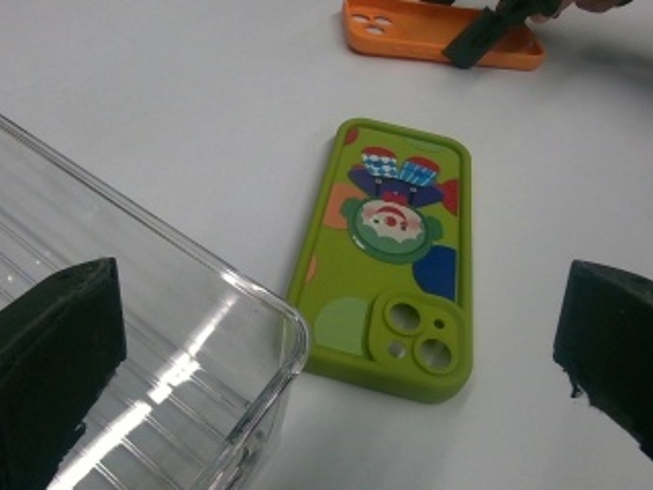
Compute the depth of point (205, 399) in camera coordinates. [centimeters] Answer in JSON.
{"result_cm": 15.9}
Compute the depth of point (78, 203) in camera coordinates. [centimeters] Answer in JSON.
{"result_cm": 20.6}
Compute the depth of point (609, 76) in camera coordinates. [centimeters] Answer in JSON.
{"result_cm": 35.4}
Compute the depth of point (413, 305) in camera coordinates. [centimeters] Answer in JSON.
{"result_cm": 18.1}
Compute the depth of point (213, 317) in camera coordinates. [centimeters] Answer in JSON.
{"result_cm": 18.0}
Compute the depth of point (60, 341) in camera coordinates. [centimeters] Answer in JSON.
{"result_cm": 6.4}
